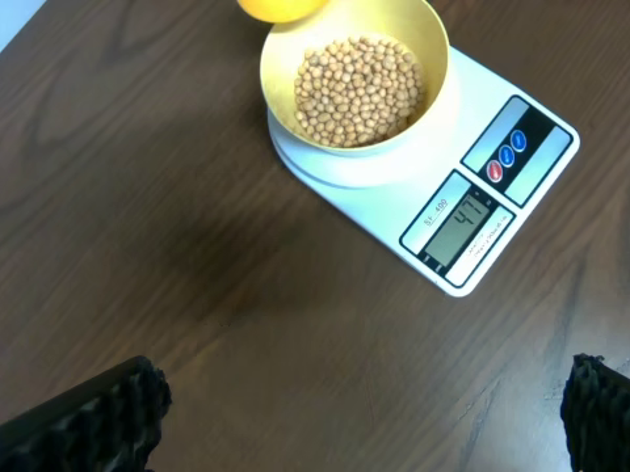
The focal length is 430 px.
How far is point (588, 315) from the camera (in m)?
0.29
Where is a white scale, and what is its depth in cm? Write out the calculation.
Location: (441, 196)
Edges: (356, 221), (475, 63)
Size in pixels = sqrt((475 - 356)^2 + (221 - 63)^2) = 198 px
True size ≈ 14.9 cm
Distance from the camera = focal length * true size / size in pixels = 430 * 14.9 / 198 = 32.4 cm
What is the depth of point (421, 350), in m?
0.30
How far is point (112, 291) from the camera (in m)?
0.34
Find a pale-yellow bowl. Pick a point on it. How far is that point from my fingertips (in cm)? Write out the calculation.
Where the fingertips would meet: at (363, 387), depth ≈ 9.5 cm
Pale-yellow bowl: at (404, 20), depth ≈ 28.5 cm
Ahead = object depth - fingertip depth = 28.5 - 9.5 = 19.0 cm
Right of the fingertips ≈ 2.6 cm
Down from the fingertips ≈ -17.9 cm
Distance = sqrt(ahead^2 + right^2 + down^2) = sqrt(19.0^2 + 2.6^2 + (-17.9)^2) = 26.2 cm
